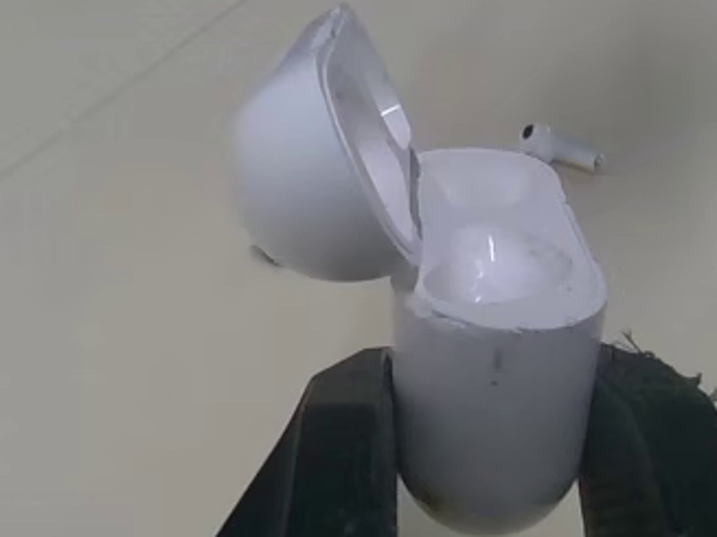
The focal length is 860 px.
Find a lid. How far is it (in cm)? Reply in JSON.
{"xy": [323, 154], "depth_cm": 7.7}
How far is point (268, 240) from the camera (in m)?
0.084
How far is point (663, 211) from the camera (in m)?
0.261
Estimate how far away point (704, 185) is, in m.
0.272
